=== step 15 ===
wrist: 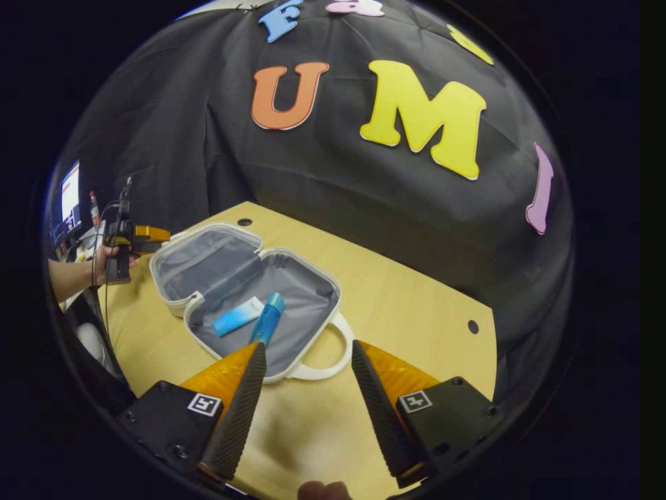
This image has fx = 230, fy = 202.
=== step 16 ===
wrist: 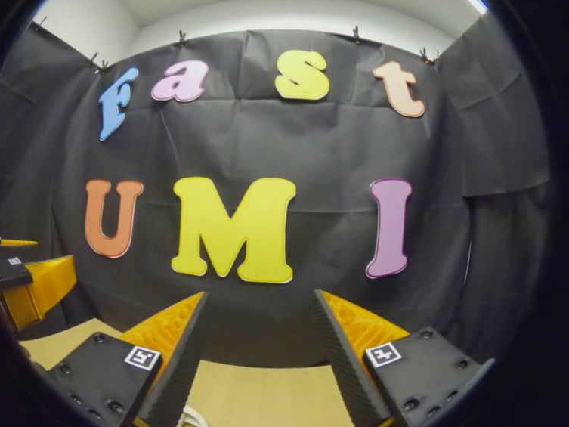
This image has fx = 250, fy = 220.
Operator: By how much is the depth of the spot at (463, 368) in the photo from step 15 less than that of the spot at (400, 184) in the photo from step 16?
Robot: 31.9cm
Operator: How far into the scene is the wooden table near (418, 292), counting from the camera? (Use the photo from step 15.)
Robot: ~55.9cm
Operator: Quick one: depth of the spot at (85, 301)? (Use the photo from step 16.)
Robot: ~74.1cm
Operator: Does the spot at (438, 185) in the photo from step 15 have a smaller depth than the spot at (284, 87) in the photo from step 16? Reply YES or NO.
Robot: YES
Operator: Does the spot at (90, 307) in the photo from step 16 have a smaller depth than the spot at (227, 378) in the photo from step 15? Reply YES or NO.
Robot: NO
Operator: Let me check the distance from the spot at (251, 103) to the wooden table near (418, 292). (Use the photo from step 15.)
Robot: ~78.4cm
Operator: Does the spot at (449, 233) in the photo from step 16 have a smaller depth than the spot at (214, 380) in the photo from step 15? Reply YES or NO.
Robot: NO
